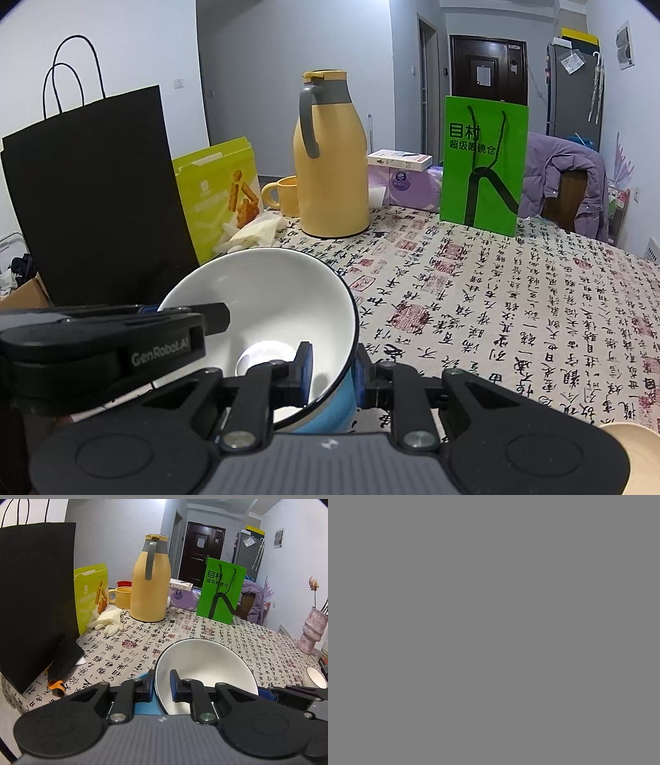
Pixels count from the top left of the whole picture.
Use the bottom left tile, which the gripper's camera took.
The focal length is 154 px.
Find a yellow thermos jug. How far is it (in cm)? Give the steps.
Location: (150, 589)
Edges: (132, 576), (170, 581)
Span in the image = √((170 − 132)² + (581 − 576)²) = 38 px
Physical span ≈ 13.4 cm
Depth = focal length × physical span ÷ span in the image = 154 × 13.4 ÷ 38 = 54.3 cm
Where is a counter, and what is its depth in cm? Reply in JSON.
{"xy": [225, 640], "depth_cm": 53.8}
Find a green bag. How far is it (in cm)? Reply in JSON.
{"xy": [221, 591], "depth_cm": 62.0}
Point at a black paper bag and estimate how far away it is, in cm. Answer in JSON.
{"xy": [36, 601], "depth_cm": 22.9}
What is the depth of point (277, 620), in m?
1.531
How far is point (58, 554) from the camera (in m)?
0.248
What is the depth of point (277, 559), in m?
1.645
